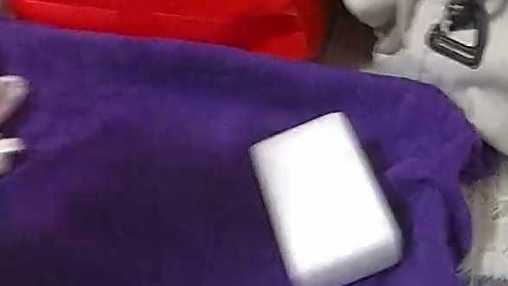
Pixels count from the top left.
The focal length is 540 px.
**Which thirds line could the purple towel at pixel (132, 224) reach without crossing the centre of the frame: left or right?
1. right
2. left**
2

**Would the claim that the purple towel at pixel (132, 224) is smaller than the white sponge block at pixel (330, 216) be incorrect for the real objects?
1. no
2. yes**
2

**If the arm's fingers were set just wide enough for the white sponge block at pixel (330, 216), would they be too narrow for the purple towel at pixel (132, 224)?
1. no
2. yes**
2

